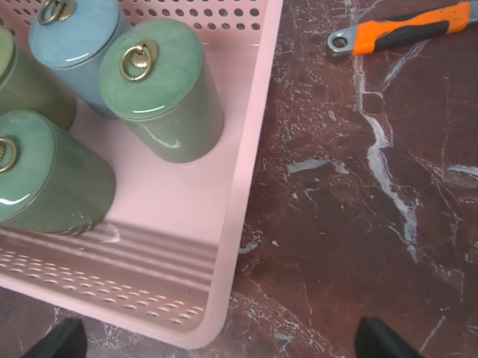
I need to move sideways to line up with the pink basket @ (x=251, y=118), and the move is 2 centimetres to the right.
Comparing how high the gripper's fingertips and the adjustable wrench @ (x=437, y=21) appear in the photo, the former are lower.
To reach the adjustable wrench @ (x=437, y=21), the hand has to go right.
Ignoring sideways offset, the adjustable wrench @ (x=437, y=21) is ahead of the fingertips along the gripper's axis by 22 centimetres.
